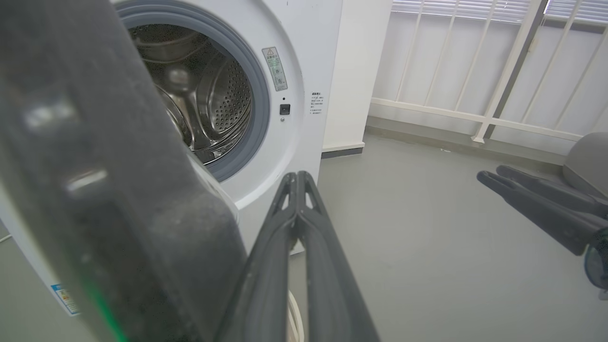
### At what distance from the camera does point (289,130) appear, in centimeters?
52.1 cm.

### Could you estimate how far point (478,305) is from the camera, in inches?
25.1 in.

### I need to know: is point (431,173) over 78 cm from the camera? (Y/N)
Y.

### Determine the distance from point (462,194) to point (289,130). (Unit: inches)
40.2 in.

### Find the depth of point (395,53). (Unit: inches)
59.0 in.

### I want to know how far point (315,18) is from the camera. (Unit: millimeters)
414 mm.

